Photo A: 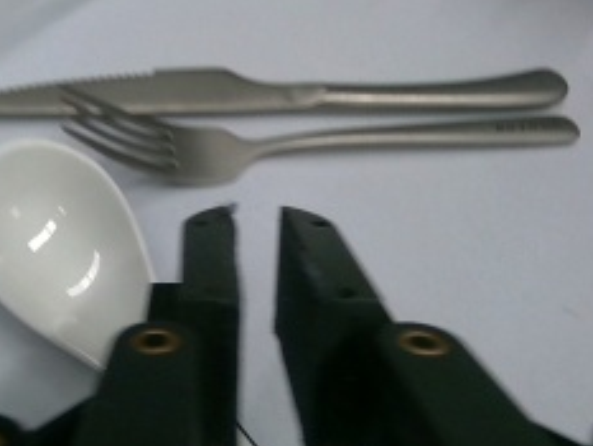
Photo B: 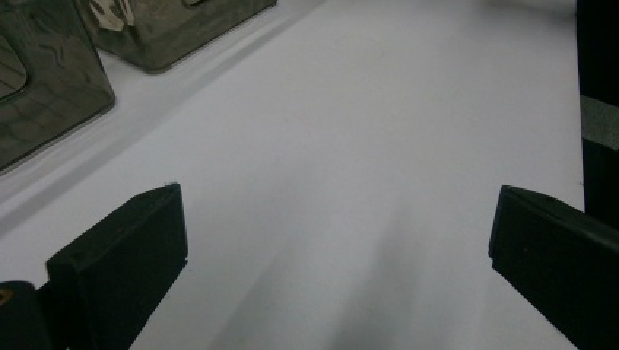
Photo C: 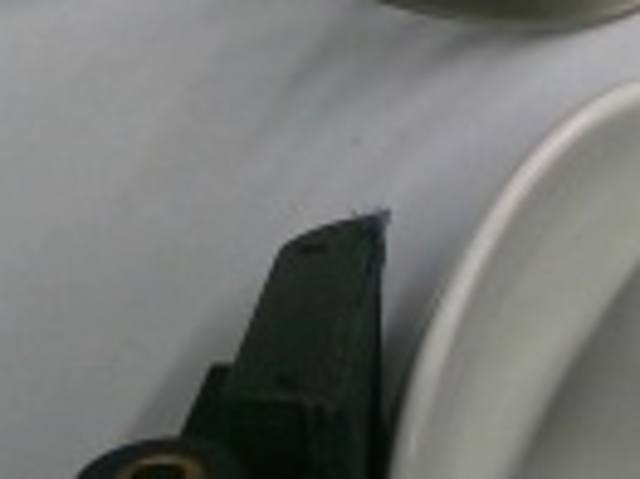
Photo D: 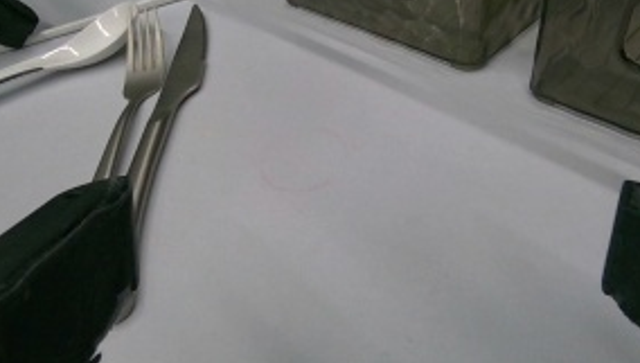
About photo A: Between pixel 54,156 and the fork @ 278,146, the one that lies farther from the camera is the fork @ 278,146.
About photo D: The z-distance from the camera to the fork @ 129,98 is 27.3 centimetres.
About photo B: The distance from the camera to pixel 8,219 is 13.5 centimetres.
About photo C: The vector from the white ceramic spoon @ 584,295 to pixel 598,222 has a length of 0.8 centimetres.
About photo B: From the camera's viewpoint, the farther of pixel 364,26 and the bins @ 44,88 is pixel 364,26.
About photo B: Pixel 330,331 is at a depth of 12.3 centimetres.
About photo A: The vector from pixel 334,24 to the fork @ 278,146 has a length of 7.5 centimetres.
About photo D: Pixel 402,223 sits 18.7 centimetres from the camera.
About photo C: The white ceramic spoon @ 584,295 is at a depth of 9.9 centimetres.
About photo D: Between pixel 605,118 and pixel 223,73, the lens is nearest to pixel 605,118.
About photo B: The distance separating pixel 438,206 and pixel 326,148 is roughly 6.9 centimetres.
